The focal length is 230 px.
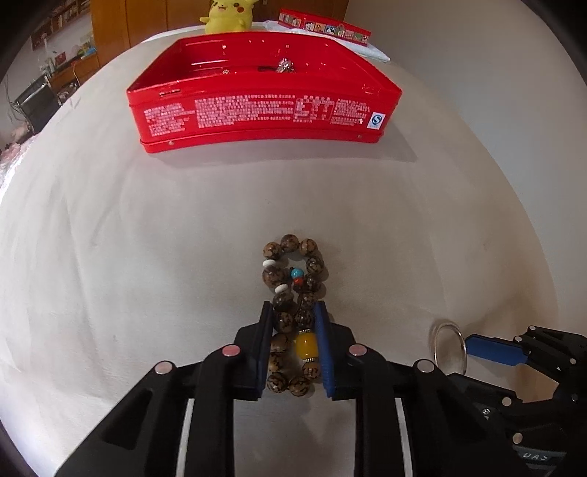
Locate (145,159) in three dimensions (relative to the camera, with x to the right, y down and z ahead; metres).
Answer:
(-0.136, -0.083, 0.161)

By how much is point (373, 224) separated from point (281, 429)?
15.4 cm

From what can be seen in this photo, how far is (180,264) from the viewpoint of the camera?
0.129 metres

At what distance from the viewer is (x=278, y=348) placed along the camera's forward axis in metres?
0.112

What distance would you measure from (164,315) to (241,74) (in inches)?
6.76

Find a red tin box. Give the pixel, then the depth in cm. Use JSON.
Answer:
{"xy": [264, 106], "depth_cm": 15.7}

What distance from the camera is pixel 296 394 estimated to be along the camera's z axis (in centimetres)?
10.4

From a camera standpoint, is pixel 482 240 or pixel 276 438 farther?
pixel 482 240

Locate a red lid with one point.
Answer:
[325, 27]

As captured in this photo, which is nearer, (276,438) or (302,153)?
(276,438)

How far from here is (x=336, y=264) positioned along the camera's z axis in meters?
0.145

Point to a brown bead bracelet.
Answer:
[291,289]

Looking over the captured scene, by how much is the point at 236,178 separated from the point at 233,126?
5.1 cm

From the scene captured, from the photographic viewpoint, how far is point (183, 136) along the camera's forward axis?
16.1 centimetres

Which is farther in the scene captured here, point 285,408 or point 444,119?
point 444,119

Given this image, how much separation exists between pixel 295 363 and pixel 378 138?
22.5 cm

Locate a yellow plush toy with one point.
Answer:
(228, 16)

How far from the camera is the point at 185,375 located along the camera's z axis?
0.222 feet

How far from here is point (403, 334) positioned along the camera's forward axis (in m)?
0.129

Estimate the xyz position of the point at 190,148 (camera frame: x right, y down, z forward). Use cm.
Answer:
(-9.2, -9.0, 17.2)

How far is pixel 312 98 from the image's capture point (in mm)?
156
